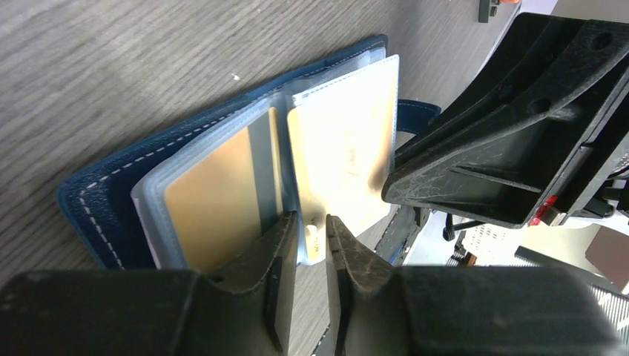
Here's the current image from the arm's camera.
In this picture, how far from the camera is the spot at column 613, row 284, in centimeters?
84.1 cm
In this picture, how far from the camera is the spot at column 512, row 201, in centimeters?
17.1 cm
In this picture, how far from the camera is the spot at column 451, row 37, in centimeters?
27.4 cm
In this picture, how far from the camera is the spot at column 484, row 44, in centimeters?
38.9 cm
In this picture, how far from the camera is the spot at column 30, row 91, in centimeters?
6.4 cm
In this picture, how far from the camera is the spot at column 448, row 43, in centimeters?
27.2 cm
